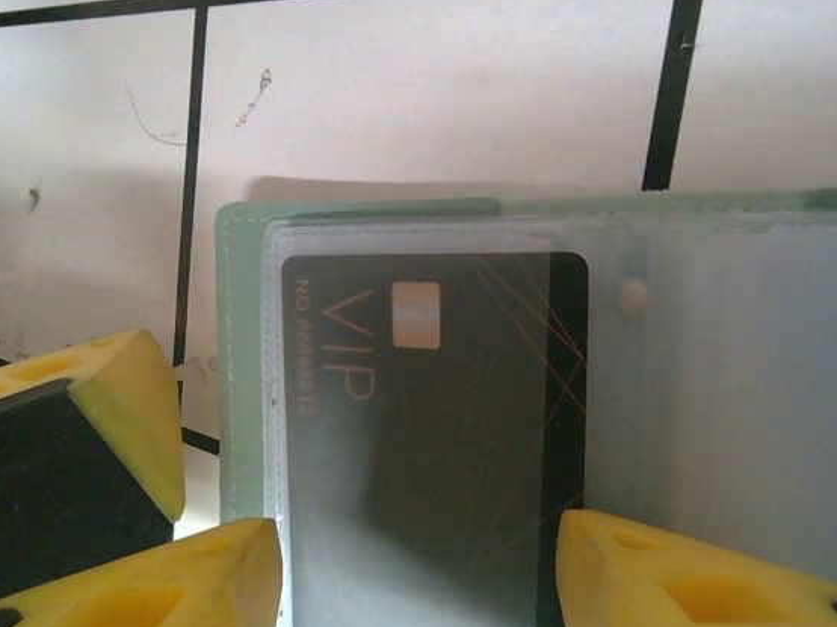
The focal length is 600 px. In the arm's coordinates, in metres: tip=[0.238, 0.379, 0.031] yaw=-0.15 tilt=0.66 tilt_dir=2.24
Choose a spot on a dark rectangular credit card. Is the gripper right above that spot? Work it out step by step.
Dark rectangular credit card: at (437, 411)
Where the gripper would land: (450, 523)
Gap right in the picture ~ -0.002 m
Gap up in the picture ~ 0.020 m
Picture right, in the arm's axes = (cos(yaw), sin(yaw)) = (cos(-0.15), sin(-0.15)) = (0.989, -0.149)
Picture up, in the arm's axes = (-sin(yaw), cos(yaw)) = (0.149, 0.989)
Move = gap right * picture right + gap up * picture up = -0.002 * (0.989, -0.149) + 0.020 * (0.149, 0.989) = (0.001, 0.020) m
Goal = tip + move = (0.238, 0.379) + (0.001, 0.020) = (0.239, 0.399) m
Distance to move = sqrt(0.001**2 + 0.020**2) = 0.02002 m
Lined up (within 0.02 m)? 0.02002 >= 0.02, so no
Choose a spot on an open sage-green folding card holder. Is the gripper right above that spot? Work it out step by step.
Open sage-green folding card holder: at (242, 411)
Where the gripper would land: (450, 523)
Gap right in the picture ~ -0.051 m
Gap up in the picture ~ 0.016 m
Picture right, in the arm's axes = (cos(yaw), sin(yaw)) = (cos(-0.15), sin(-0.15)) = (0.989, -0.149)
Picture up, in the arm's axes = (-sin(yaw), cos(yaw)) = (0.149, 0.989)
Move = gap right * picture right + gap up * picture up = -0.051 * (0.989, -0.149) + 0.016 * (0.149, 0.989) = (-0.048, 0.023) m
Goal = tip + move = (0.238, 0.379) + (-0.048, 0.023) = (0.190, 0.402) m
Distance to move = sqrt((-0.048)**2 + 0.023**2) = 0.053 m
Lined up (within 0.02 m)? 0.053 >= 0.02, so no
